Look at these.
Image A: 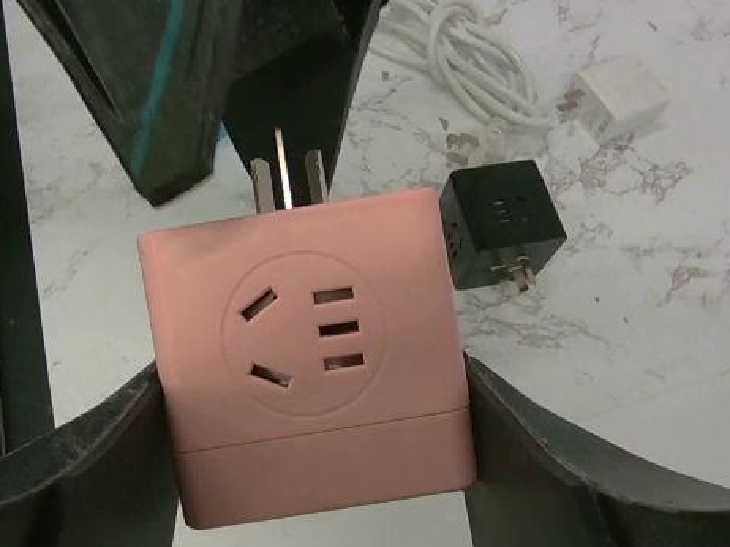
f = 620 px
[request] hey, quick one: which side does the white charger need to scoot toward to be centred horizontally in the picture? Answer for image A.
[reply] Left
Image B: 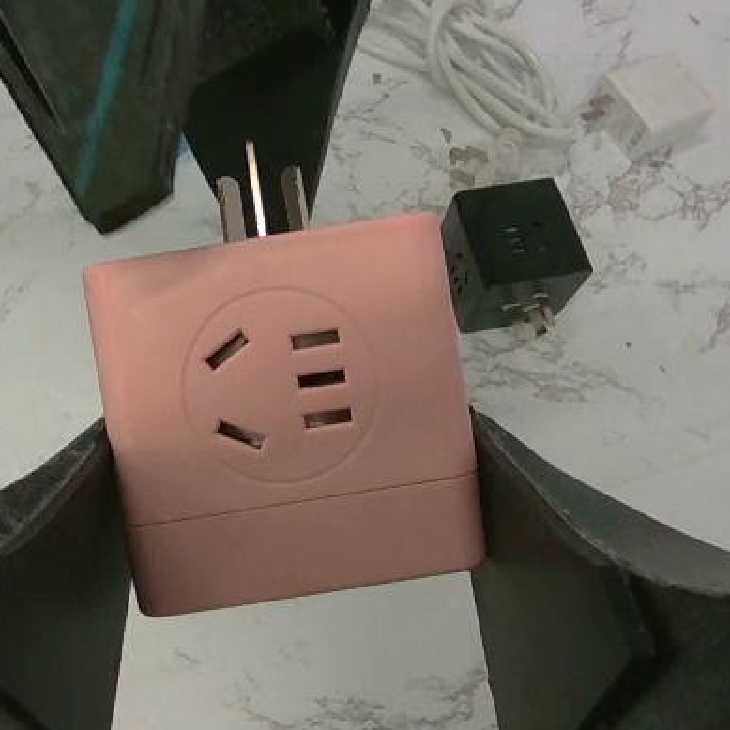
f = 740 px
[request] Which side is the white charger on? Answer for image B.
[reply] Right
